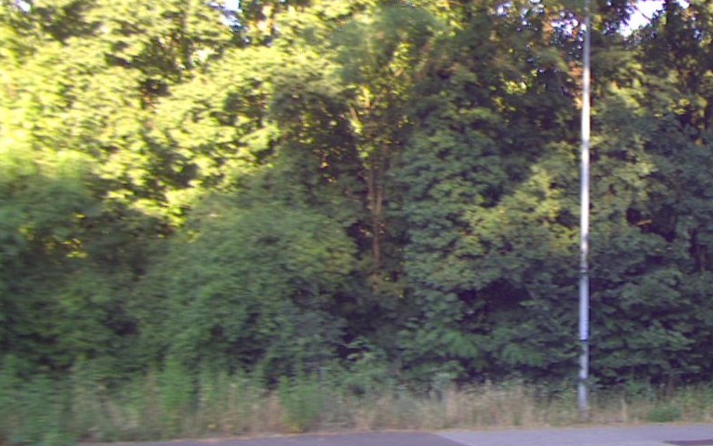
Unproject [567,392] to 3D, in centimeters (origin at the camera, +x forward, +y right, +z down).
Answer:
(1561, 378, 289)

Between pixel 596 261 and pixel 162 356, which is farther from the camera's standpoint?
pixel 596 261

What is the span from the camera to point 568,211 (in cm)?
1746

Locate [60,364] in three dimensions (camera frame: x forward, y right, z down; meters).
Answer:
(15.20, -4.65, 2.21)

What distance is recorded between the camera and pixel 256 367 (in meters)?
15.3

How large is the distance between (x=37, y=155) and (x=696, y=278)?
1173cm

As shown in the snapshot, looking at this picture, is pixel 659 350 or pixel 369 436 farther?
pixel 659 350

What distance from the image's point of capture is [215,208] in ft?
56.5

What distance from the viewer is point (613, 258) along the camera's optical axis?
1690 centimetres

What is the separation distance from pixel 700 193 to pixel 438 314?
6.36 metres

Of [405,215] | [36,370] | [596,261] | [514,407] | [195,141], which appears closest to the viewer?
[36,370]

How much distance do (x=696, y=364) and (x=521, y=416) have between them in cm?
633

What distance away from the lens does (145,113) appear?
1712 centimetres

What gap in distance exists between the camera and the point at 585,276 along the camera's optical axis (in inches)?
668

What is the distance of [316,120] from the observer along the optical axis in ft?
74.7

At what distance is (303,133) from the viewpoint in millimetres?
21417

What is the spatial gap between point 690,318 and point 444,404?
18.7ft

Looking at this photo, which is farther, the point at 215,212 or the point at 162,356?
the point at 215,212

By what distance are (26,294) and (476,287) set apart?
7960 millimetres

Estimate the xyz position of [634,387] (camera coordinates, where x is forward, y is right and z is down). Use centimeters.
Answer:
(1716, 552, 312)

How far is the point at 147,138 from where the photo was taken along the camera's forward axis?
1789 centimetres

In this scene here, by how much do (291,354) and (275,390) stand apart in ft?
2.91

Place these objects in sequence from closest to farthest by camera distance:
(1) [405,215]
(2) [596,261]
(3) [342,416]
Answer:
(3) [342,416] → (2) [596,261] → (1) [405,215]
